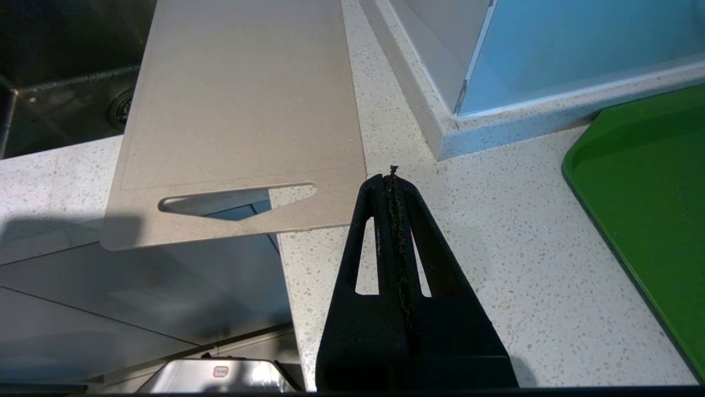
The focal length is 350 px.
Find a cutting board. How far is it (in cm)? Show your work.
Location: (237, 110)
Endpoints: (128, 124), (358, 124)
Size in the image = 358 - 128 = 230 px
True size ≈ 26.0 cm
Distance = focal length · true size / size in the image = 350 · 26.0 / 230 = 39.6 cm
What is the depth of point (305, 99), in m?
0.41
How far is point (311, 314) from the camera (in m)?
0.29
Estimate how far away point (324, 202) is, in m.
0.35
